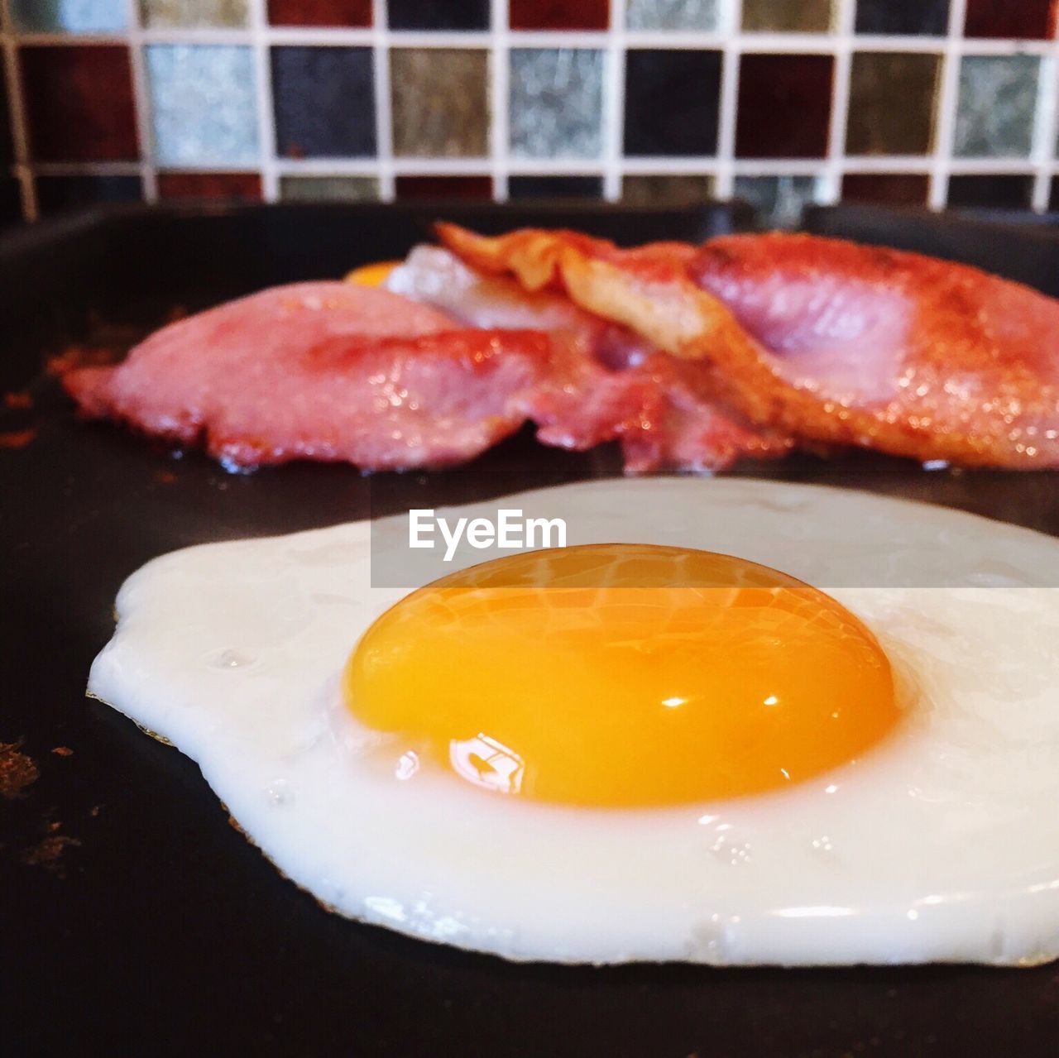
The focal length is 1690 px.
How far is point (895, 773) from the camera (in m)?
0.151
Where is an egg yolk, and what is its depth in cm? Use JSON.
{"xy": [623, 675], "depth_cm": 15.1}
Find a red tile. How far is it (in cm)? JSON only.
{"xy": [79, 102], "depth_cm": 30.9}
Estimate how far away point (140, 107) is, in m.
0.310
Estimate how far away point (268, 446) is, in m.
0.206
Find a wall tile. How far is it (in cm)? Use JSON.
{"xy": [203, 104], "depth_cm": 31.2}
